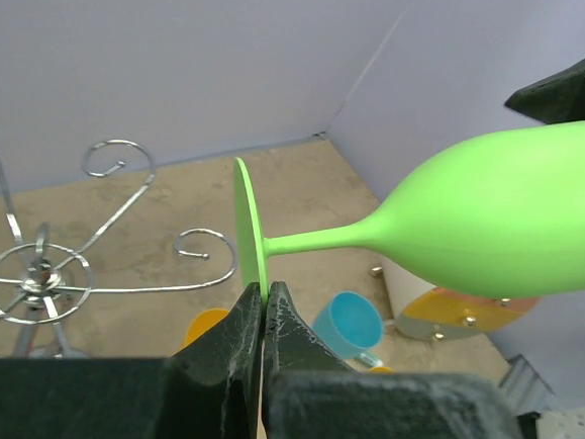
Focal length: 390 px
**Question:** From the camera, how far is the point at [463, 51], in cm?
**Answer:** Approximately 81.9 cm.

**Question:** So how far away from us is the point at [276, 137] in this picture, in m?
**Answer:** Approximately 0.973 m.

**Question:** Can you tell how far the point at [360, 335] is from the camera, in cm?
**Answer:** Approximately 56.3 cm.

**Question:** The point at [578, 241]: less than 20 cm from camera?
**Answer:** Yes.

